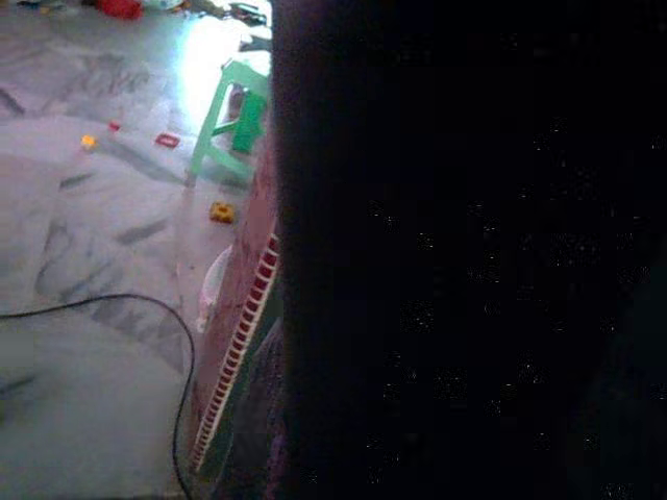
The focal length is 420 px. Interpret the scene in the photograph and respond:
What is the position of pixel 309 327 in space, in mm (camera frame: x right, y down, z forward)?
(-3, 13, 65)

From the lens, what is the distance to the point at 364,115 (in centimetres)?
5.3

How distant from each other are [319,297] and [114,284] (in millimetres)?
1072

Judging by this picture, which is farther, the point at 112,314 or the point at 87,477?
the point at 112,314

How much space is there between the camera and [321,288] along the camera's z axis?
0.06 metres

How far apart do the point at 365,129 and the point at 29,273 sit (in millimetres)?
1127

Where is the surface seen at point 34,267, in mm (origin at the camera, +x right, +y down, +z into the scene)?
(-669, 49, 970)

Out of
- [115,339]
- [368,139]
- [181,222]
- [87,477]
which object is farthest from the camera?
[181,222]

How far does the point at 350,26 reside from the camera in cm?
5.1

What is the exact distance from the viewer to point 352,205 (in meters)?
0.07

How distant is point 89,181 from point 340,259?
1387 mm

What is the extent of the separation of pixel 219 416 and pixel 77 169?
3.248ft

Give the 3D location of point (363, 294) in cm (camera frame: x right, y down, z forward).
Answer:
(0.5, 0.7, 6.2)

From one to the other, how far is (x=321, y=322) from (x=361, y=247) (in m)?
0.01

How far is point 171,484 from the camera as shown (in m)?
0.75

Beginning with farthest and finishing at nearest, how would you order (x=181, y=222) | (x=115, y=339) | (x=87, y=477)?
(x=181, y=222) → (x=115, y=339) → (x=87, y=477)

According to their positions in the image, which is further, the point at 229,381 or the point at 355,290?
the point at 229,381

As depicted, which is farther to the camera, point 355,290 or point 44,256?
point 44,256

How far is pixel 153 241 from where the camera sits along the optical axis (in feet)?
3.76

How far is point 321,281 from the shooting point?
0.204 feet

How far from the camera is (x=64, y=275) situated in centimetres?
97.8

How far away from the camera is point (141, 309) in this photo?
978 mm

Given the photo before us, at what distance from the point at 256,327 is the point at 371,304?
17.44 inches
